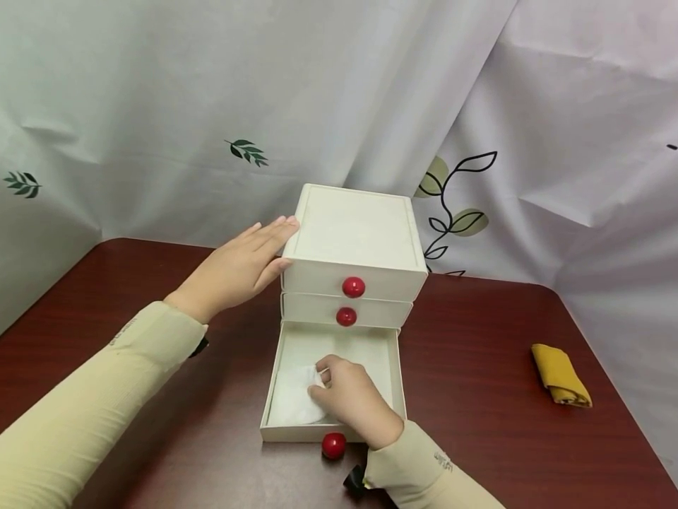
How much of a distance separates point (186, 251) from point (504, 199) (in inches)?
24.83

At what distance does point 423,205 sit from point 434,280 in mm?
212

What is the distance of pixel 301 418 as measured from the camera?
42.5 cm

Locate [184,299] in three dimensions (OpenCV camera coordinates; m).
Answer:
(-0.169, 0.055, 0.380)

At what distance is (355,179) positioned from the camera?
0.562 m

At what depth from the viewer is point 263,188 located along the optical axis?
59.1cm

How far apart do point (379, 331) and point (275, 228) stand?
28.1 cm

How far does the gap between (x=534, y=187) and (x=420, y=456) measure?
19.84 inches

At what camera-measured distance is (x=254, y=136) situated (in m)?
0.509

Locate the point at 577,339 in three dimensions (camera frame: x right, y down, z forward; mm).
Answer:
(481, 191, 609)

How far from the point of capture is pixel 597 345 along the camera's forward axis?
582 mm

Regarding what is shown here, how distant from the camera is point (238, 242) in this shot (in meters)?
0.429

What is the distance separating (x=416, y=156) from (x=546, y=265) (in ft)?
1.371

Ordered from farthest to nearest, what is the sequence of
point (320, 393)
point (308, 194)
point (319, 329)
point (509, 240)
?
point (509, 240) → point (319, 329) → point (308, 194) → point (320, 393)

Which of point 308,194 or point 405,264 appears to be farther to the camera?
point 308,194

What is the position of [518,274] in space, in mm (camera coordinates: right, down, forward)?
(416, 52, 715)

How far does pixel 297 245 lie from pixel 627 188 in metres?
0.511

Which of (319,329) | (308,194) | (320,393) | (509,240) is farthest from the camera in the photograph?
(509,240)

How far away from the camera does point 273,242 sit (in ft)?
1.379

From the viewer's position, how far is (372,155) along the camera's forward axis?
52.7 centimetres

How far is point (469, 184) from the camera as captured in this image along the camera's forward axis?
0.587 m

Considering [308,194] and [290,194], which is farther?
[290,194]

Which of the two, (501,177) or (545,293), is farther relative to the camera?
(545,293)
